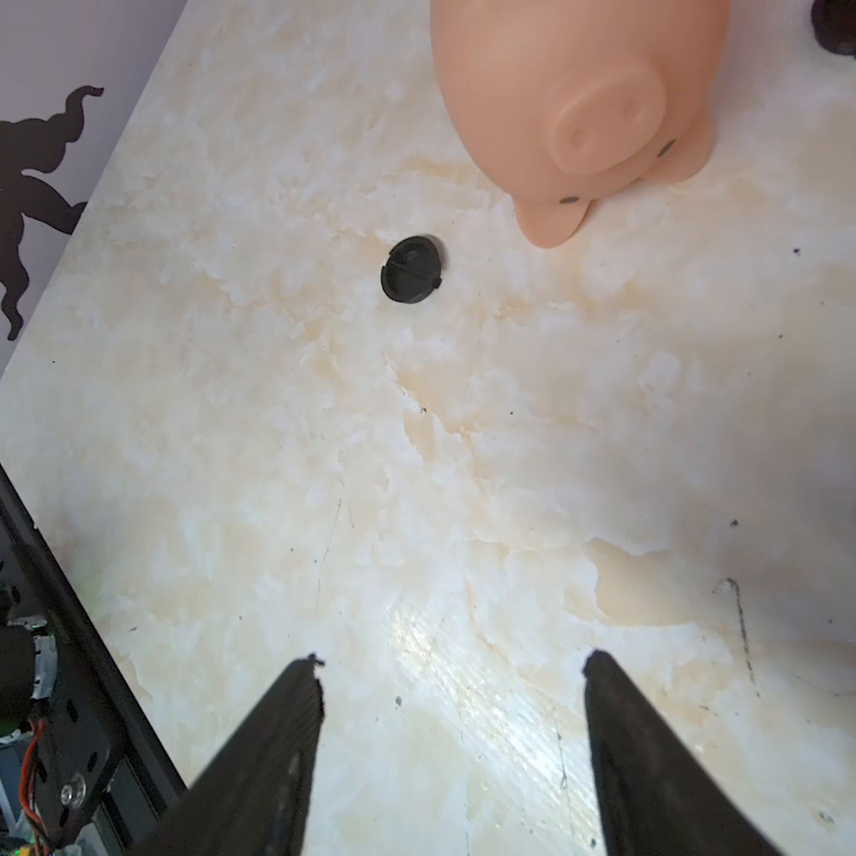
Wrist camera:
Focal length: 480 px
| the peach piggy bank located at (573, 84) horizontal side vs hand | Right. |
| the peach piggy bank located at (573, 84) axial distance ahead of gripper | 11.1 cm. |
